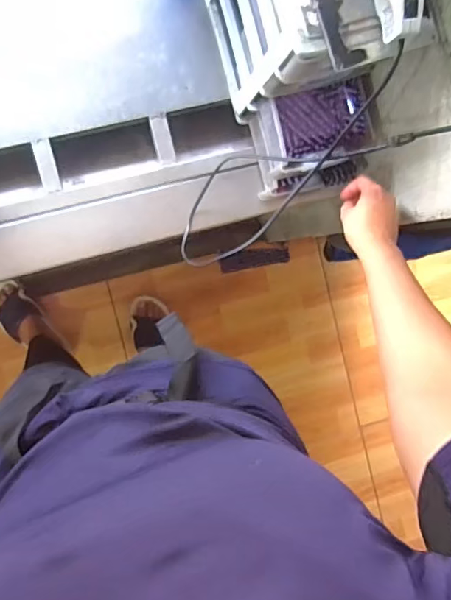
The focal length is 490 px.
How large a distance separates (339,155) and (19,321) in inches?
37.66

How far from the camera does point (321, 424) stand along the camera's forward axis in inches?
54.79

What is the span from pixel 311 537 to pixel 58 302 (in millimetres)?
1165

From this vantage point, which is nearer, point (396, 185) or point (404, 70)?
point (404, 70)

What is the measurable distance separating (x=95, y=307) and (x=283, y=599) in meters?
1.18

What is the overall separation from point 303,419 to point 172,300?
1.625 ft

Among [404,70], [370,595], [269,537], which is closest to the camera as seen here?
[370,595]

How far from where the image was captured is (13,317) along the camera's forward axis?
4.018ft

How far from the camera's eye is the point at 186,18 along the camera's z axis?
72.6 centimetres

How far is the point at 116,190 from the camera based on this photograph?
0.72 meters

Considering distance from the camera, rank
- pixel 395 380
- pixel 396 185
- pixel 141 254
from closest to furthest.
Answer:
pixel 395 380
pixel 396 185
pixel 141 254

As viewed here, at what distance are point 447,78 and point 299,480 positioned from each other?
19.13 inches

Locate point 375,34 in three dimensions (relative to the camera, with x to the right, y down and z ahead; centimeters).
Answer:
(15.5, -27.6, 51.4)

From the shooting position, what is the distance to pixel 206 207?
2.441 feet

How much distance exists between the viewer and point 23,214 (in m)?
0.70

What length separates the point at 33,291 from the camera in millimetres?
1241

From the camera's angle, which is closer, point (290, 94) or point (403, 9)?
point (403, 9)

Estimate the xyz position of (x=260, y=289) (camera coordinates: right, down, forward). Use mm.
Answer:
(95, -30, 1381)

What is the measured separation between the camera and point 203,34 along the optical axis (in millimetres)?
730

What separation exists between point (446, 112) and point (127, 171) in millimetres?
442

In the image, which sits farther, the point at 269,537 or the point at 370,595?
the point at 269,537

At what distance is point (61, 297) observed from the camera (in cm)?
127.6

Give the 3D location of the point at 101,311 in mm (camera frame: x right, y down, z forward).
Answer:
(-336, 29, 1317)
